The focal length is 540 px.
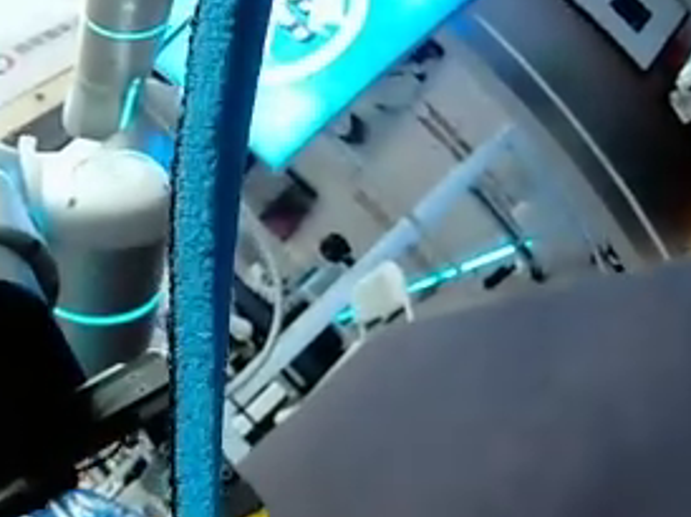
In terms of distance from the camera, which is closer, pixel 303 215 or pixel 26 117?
pixel 303 215

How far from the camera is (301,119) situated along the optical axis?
4.852 ft

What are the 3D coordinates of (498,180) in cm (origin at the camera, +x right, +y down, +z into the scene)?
(90.4, -48.1, 304.1)

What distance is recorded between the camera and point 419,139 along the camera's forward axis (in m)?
3.92

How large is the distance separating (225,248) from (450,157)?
3904mm

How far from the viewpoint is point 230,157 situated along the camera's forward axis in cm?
6.7

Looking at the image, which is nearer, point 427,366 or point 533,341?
point 533,341

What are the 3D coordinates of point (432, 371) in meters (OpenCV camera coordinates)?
(0.098, 0.120, 0.577)

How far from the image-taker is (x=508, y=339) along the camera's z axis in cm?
49.0

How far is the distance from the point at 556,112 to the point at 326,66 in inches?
30.33

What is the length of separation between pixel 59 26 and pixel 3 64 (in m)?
0.88

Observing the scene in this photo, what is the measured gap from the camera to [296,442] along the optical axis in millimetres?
737

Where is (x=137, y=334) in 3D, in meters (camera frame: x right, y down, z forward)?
(-0.153, 0.054, 0.370)

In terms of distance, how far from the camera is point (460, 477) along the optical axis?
1.104 feet

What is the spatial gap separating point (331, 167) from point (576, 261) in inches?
105.86

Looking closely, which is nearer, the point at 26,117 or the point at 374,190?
the point at 374,190

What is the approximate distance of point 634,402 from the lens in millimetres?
265

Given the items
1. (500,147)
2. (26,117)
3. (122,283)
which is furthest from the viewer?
(26,117)

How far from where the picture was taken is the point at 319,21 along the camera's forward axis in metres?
1.49

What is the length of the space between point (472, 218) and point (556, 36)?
223.7 centimetres

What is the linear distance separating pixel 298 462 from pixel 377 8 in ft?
4.39

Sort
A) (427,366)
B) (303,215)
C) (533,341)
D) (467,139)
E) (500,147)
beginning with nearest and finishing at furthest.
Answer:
(533,341) → (427,366) → (500,147) → (467,139) → (303,215)

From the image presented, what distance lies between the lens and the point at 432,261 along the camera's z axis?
176.79 inches
